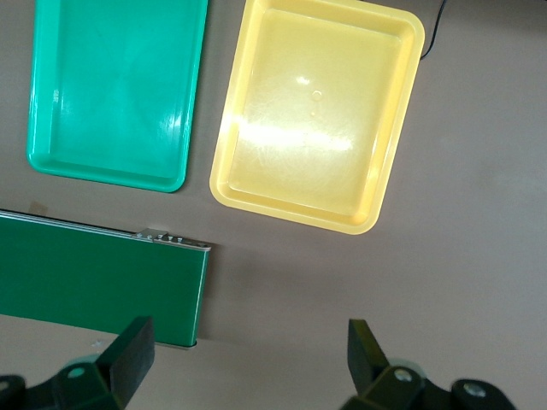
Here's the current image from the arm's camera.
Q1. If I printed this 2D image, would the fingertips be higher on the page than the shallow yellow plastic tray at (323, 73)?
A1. No.

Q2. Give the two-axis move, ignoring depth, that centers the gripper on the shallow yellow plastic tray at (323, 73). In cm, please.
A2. Right by 8.8 cm, then up by 22.5 cm.

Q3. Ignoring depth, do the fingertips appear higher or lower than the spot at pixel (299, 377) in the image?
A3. Higher.

